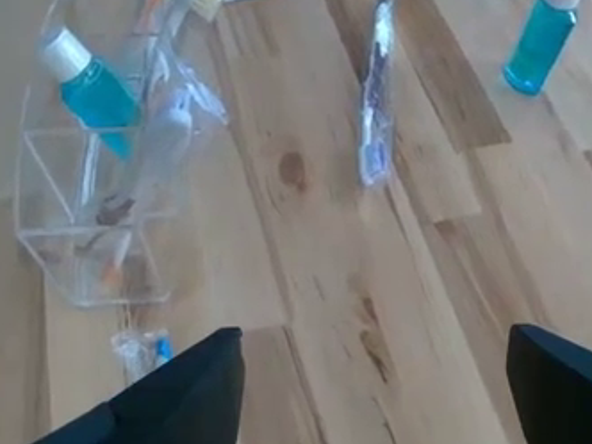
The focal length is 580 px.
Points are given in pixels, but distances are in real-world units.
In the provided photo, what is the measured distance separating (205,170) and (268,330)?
0.383 feet

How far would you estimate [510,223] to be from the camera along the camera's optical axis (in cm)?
35.2

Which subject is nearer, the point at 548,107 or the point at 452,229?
the point at 452,229

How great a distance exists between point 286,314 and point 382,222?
85 millimetres

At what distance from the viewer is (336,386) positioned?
0.296m

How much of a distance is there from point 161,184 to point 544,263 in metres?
0.238

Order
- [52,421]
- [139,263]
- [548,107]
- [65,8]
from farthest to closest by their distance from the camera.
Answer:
[65,8] > [548,107] > [139,263] > [52,421]

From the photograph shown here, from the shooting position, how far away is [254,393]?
11.60 inches

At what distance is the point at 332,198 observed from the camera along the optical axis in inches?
14.21

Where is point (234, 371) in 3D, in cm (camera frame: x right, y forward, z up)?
(-1.0, 9.6, -2.5)

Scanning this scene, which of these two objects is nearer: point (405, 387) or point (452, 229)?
point (405, 387)

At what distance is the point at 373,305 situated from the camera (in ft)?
1.056

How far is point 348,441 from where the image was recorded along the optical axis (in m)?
0.281

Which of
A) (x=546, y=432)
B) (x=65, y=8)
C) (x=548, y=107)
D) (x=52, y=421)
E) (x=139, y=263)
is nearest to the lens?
(x=546, y=432)

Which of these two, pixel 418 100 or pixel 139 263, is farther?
pixel 418 100

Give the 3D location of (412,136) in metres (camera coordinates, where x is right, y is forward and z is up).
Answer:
(0.080, 0.389, 0.058)

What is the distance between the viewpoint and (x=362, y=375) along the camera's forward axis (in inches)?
11.81

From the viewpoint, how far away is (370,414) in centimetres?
28.8

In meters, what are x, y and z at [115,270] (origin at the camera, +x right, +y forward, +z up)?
(-0.098, 0.318, -0.026)

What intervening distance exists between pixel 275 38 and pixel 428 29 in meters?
0.119

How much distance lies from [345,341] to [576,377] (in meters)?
0.236

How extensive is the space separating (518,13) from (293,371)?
34.5 cm

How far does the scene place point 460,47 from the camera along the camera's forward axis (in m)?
0.437
